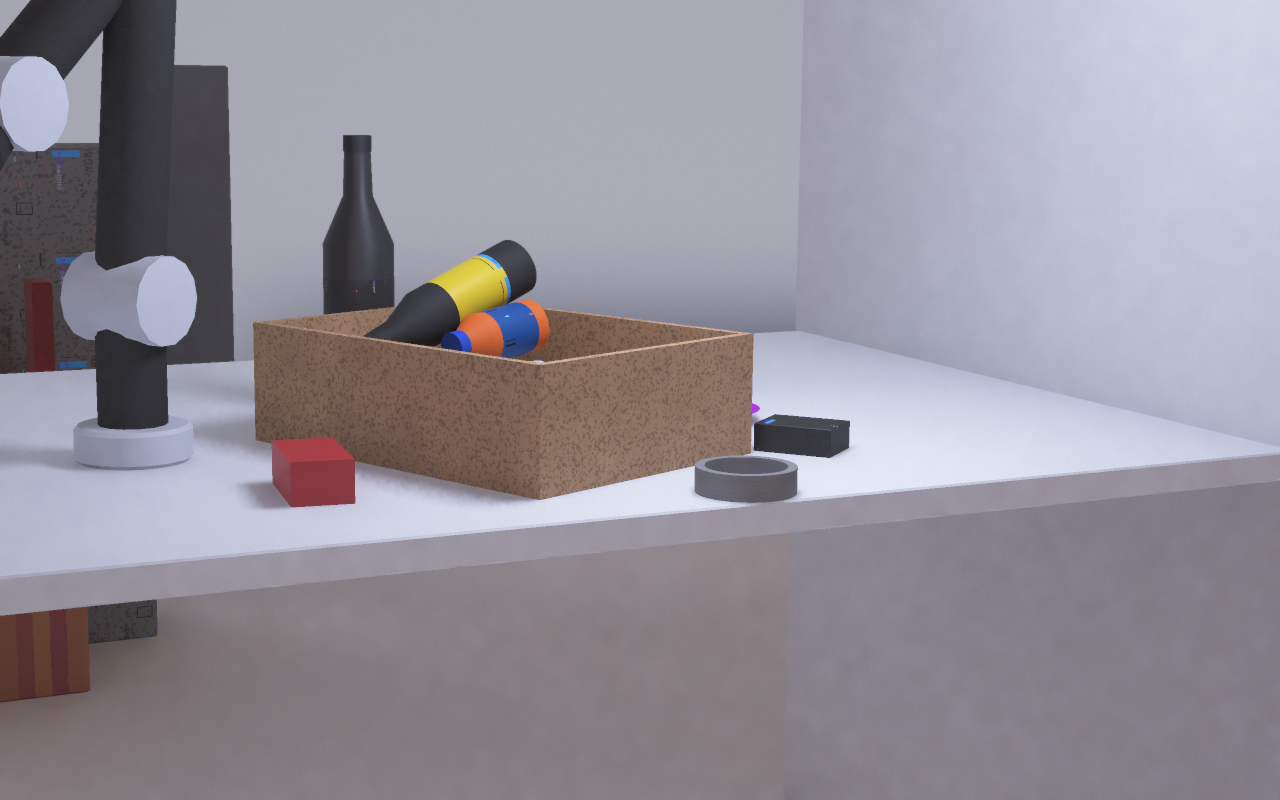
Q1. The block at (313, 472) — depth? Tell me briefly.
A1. Somewhere near 1.70m.

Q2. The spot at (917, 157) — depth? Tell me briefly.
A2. Somewhere near 2.58m.

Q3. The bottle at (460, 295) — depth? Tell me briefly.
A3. Somewhere near 1.98m.

